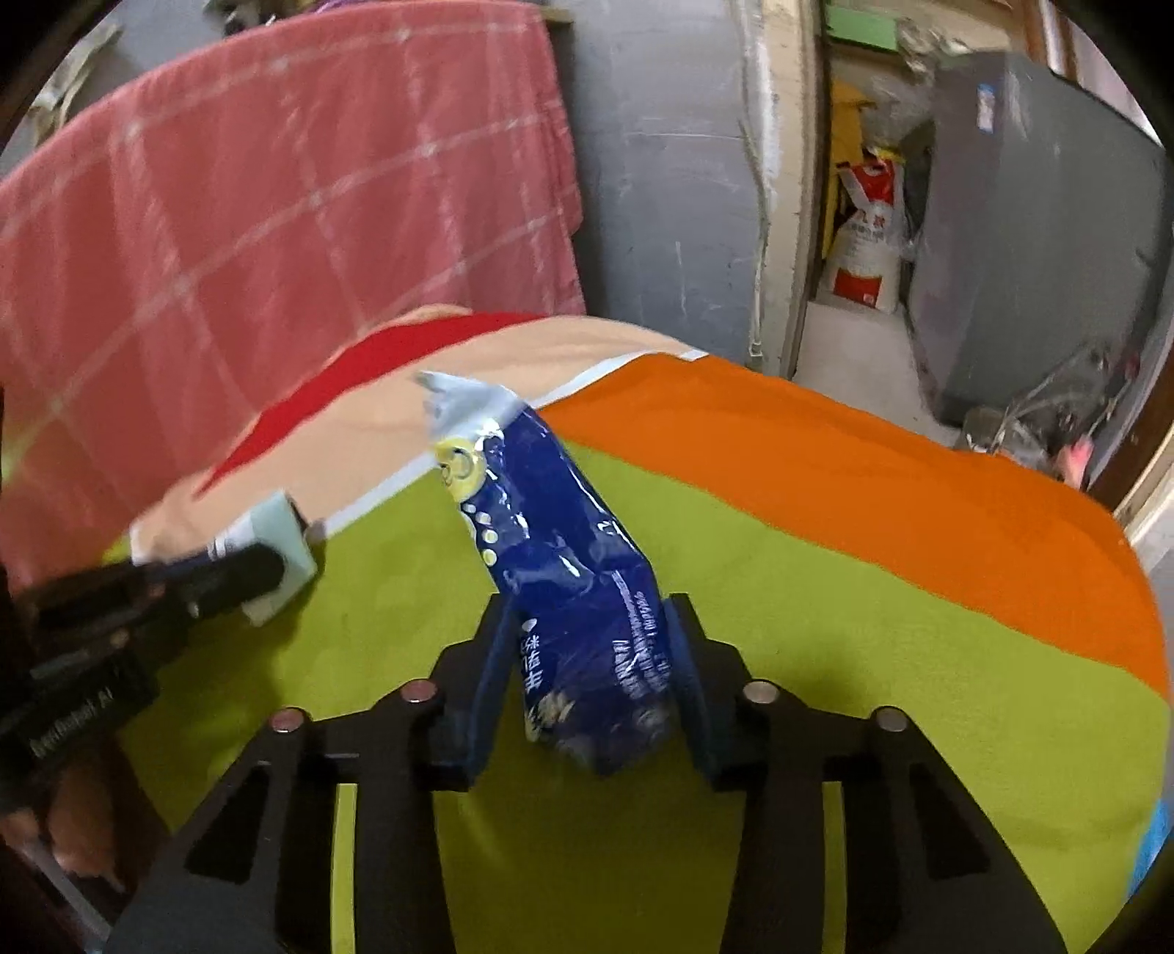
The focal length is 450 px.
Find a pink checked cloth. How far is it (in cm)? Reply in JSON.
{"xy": [257, 206], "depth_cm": 17.1}
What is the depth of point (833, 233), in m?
1.04
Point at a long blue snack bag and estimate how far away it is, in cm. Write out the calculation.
Position in the image: (574, 580)
Edges: (493, 581), (629, 536)
Span in pixels = √((629 − 493)² + (581 − 536)²) = 143 px
Physical span ≈ 4.0 cm
Distance = focal length × physical span ÷ span in pixels = 450 × 4.0 ÷ 143 = 12.6 cm
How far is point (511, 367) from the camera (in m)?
0.19
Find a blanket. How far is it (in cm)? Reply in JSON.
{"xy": [807, 587], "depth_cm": 11.4}
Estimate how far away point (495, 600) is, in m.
0.11
